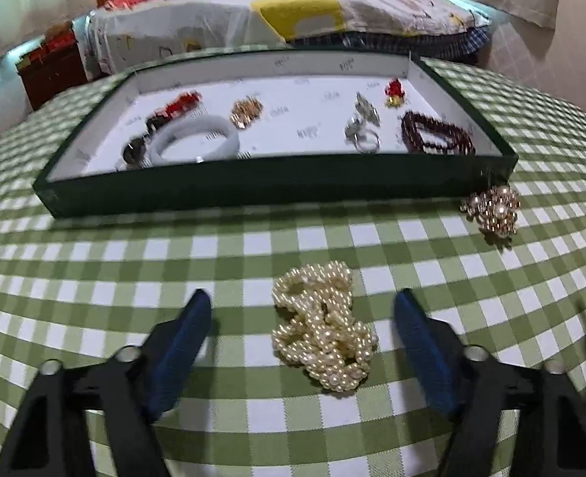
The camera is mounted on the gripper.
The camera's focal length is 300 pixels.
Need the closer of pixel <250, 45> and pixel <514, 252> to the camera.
Pixel <514, 252>.
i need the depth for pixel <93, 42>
About 51.5 inches.
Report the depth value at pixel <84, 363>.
About 4.3 inches.
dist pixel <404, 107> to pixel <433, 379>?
About 9.9 inches.
